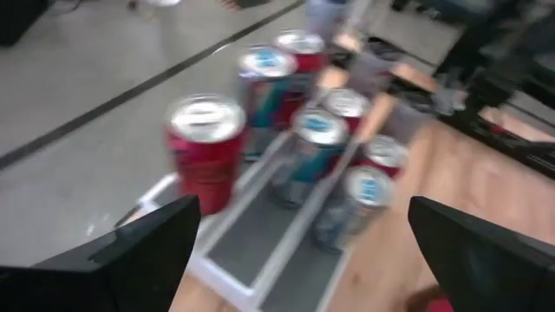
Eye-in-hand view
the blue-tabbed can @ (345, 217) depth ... 31 centimetres
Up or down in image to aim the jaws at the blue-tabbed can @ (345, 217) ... down
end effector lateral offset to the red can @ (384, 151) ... right 12 centimetres
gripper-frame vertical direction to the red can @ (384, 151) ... down
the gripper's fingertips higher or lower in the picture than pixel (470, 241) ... higher
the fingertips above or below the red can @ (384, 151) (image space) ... below
